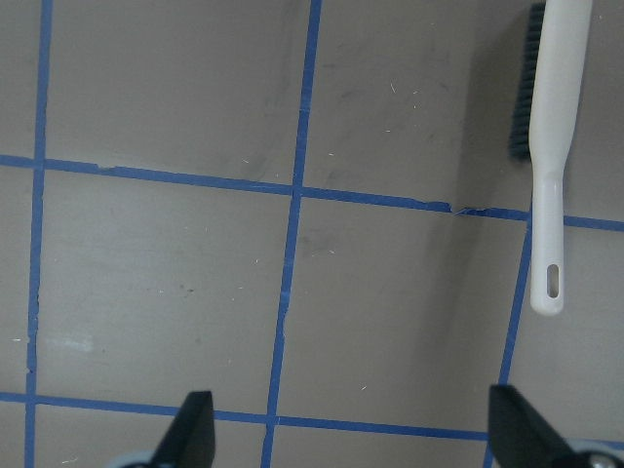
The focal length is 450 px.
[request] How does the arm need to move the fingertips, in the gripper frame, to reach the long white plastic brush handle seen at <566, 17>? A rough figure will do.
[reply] right 19 centimetres; up 21 centimetres; forward 23 centimetres
